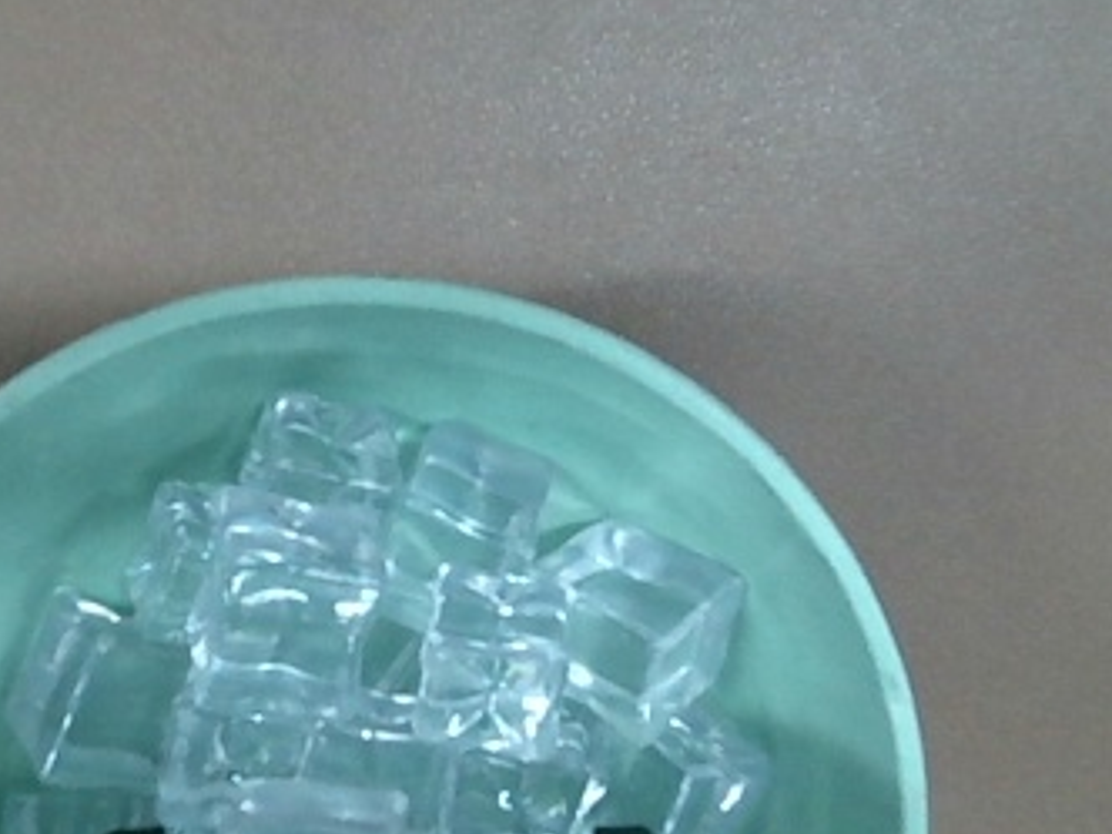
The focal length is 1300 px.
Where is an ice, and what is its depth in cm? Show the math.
Pixel: (651, 607)
Edge pixels: (592, 693), (669, 540)
Span in the image = √((669 − 592)² + (693 − 540)²) = 171 px
Physical span ≈ 2.4 cm
Distance from the camera = focal length × physical span / span in the image = 1300 × 2.4 / 171 = 18.2 cm
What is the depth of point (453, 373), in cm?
17.2
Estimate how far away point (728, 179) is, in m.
0.20
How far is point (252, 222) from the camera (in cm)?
19.7
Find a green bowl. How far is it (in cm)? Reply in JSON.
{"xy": [28, 497], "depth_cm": 16.9}
